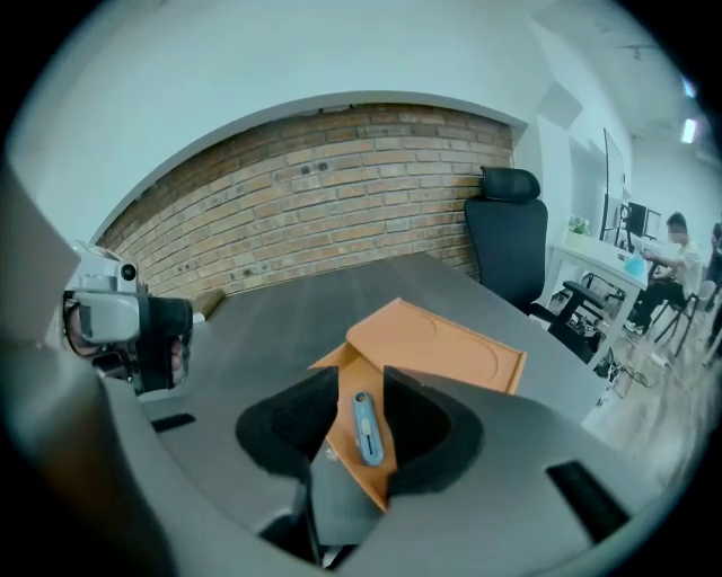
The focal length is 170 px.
[request] Point to the orange box, then give the depth in centimetres.
[reply] (446, 344), 22.9cm
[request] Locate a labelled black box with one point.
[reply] I don't see the labelled black box anywhere in the frame.
[request] For this image, determine the depth of the black chair at (508, 242).
[reply] 61.7cm
[request] Quick one: depth of the spot at (480, 295)?
[reply] 41.6cm
[request] What's the distance from my viewpoint to the spot at (348, 133)?
[reply] 53.4cm
